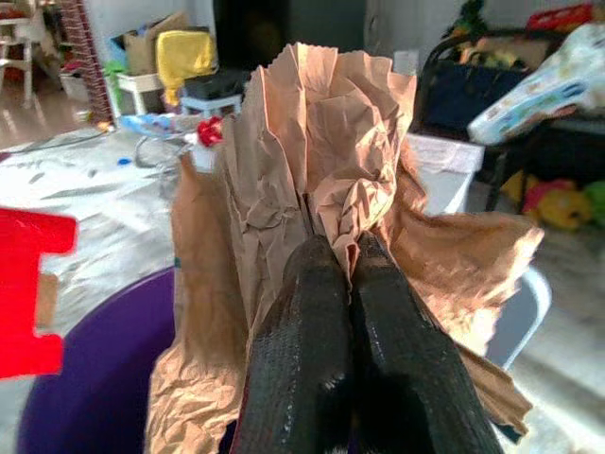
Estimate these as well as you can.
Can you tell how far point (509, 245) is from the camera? Approximately 11.3 centimeters
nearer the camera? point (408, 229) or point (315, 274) Point (315, 274)
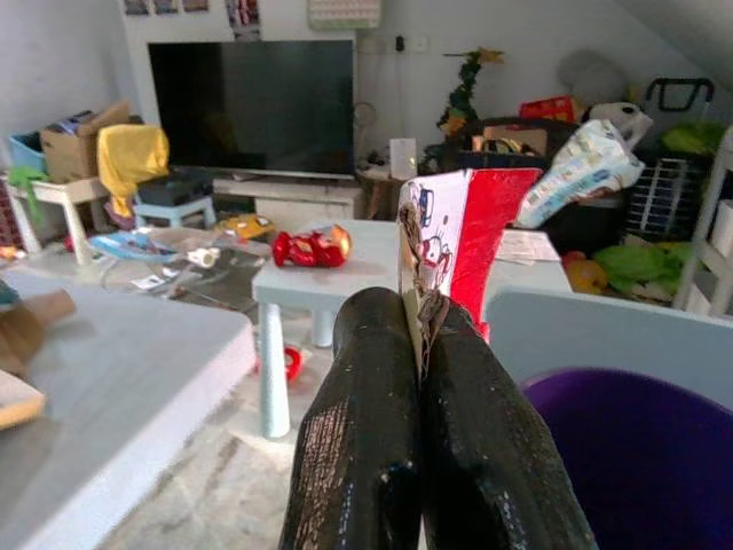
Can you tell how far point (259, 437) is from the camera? Approximately 126.6 centimeters
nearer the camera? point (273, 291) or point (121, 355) Point (121, 355)
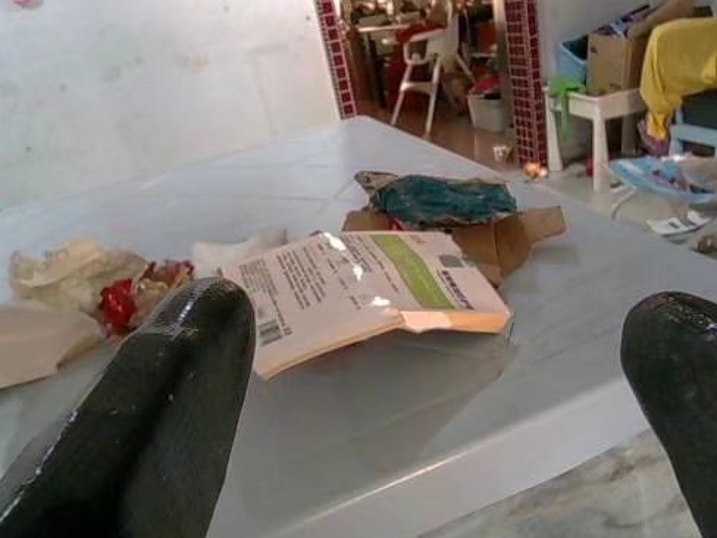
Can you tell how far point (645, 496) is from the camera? Approximately 107.2 centimeters
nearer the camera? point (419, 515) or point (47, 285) Point (419, 515)
